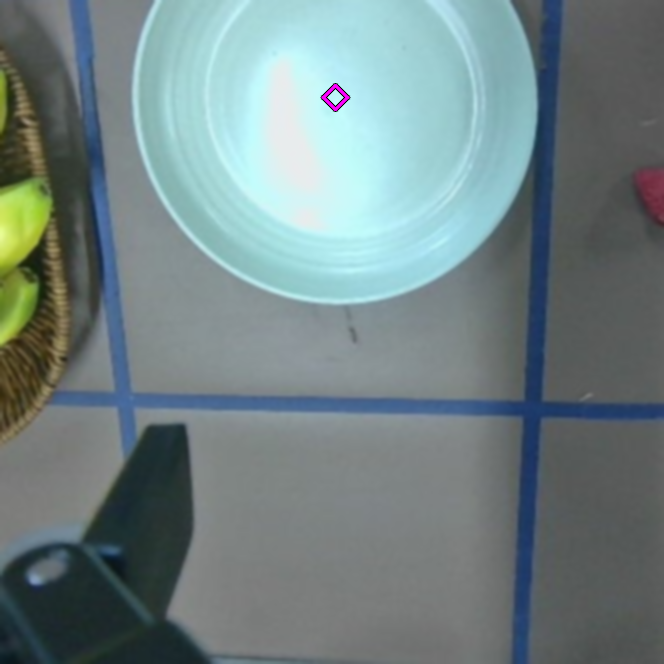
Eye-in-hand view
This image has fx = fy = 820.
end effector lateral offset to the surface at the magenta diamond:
0.039 metres to the left
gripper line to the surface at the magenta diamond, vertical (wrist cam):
0.055 metres up
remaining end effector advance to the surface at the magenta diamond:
0.276 metres
